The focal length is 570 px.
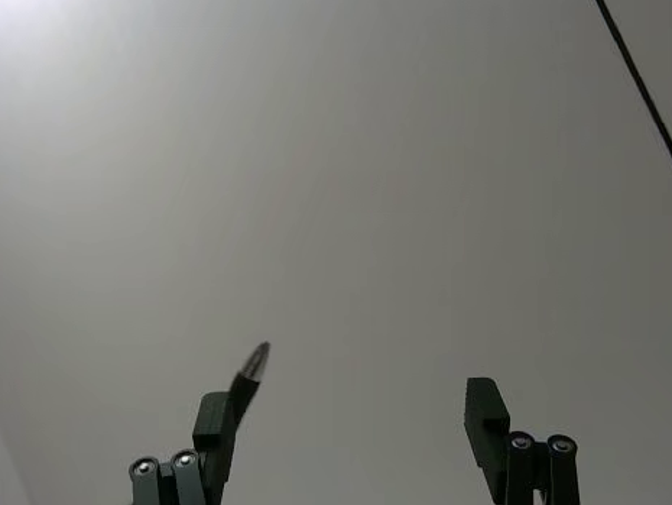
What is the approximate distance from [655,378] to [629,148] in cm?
15.1

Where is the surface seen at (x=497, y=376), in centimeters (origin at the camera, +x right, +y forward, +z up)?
(12.1, 42.8, -9.3)

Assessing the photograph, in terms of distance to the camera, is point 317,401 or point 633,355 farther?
point 317,401

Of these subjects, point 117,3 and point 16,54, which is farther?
point 16,54

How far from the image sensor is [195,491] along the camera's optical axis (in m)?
0.14

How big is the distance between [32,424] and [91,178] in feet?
1.39

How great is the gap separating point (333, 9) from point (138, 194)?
0.945 feet

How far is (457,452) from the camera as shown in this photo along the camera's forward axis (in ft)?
1.52

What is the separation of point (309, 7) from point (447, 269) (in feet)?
0.74

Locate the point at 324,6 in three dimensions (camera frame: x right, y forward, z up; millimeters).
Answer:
(-9, 424, 185)

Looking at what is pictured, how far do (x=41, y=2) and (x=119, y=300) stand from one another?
0.33 m

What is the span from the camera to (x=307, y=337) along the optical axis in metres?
0.51

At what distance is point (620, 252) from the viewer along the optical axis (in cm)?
36.1

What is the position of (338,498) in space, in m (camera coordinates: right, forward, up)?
(0.003, 0.542, -0.232)

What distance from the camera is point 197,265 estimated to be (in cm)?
56.5

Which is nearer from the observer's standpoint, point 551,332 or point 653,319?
point 653,319

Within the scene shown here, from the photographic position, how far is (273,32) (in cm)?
45.4

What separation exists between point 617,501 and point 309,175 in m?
0.33

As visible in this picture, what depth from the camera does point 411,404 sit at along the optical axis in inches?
18.66

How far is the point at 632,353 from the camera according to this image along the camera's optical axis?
37.4 cm

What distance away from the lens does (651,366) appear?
14.58 inches

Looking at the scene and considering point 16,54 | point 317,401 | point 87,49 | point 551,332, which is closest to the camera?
point 551,332

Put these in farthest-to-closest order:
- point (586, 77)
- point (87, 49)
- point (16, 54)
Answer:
1. point (16, 54)
2. point (87, 49)
3. point (586, 77)
